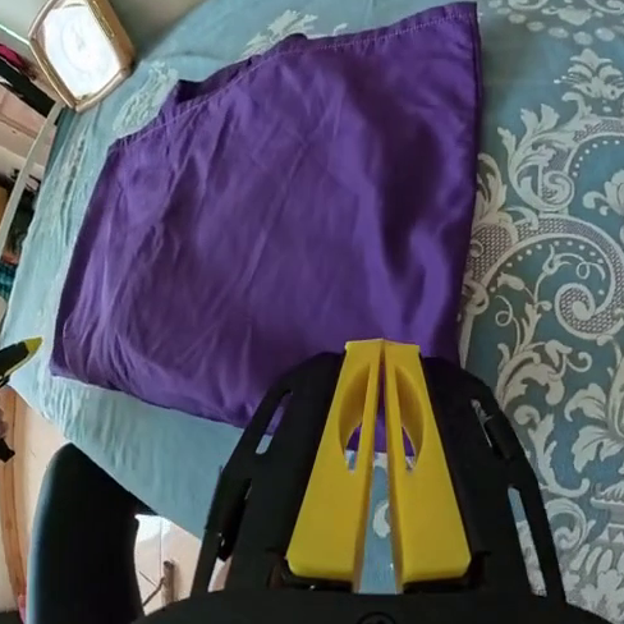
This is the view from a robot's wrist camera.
closer to viewer point column 606, row 491 vs point column 143, row 310: point column 606, row 491
point column 211, row 173 camera depth: 356 mm
point column 384, row 56 depth: 278 mm
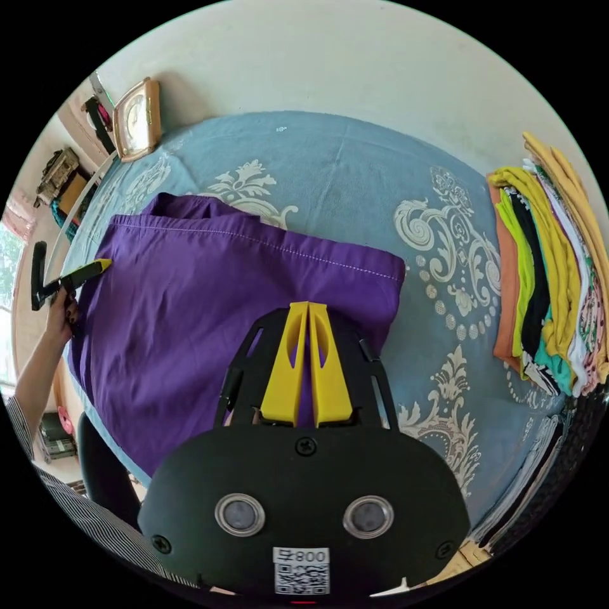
closer to viewer point column 458, row 312 vs point column 402, row 194: point column 458, row 312
point column 271, row 188 camera depth: 223 mm
point column 343, row 387 depth: 68 mm
